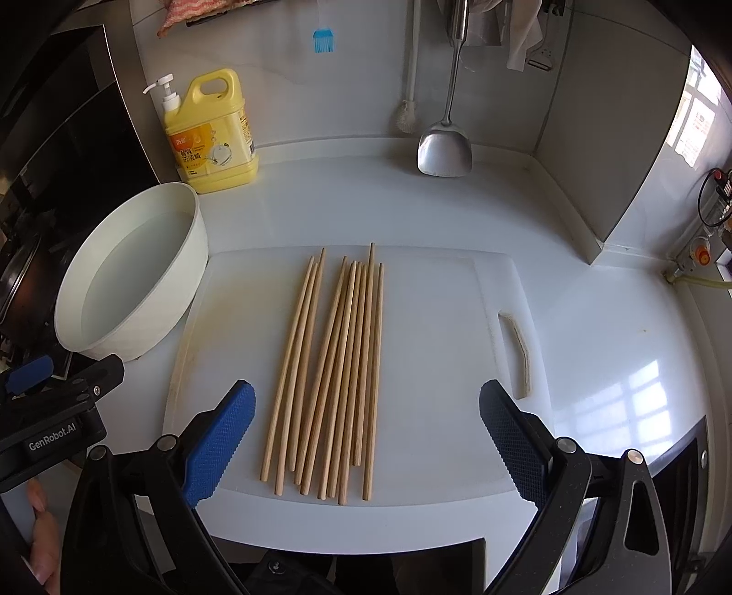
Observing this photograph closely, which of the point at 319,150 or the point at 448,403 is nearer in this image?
the point at 448,403

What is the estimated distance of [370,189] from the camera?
16.04 inches

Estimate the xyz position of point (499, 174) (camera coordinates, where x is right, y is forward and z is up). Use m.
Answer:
(0.252, 0.451, 0.264)

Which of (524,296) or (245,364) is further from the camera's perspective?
(524,296)

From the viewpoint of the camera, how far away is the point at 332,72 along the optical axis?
33.2cm

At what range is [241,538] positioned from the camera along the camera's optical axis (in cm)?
17.1

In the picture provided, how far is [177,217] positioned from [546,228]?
1.972ft

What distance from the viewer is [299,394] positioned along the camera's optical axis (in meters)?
0.236

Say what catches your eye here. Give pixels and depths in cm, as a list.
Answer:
- white plastic cutting board (438,366): 25.6 cm

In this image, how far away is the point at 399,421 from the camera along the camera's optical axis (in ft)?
0.754

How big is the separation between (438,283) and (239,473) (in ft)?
0.916

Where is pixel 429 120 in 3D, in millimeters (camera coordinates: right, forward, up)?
(109, 406, 341)

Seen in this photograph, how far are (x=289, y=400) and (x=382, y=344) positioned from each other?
3.97 inches

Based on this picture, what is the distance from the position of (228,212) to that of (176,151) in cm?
15.7

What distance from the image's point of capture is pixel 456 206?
1.280 ft

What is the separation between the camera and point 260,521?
182mm

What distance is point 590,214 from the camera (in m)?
0.331

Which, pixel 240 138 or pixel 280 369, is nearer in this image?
pixel 280 369
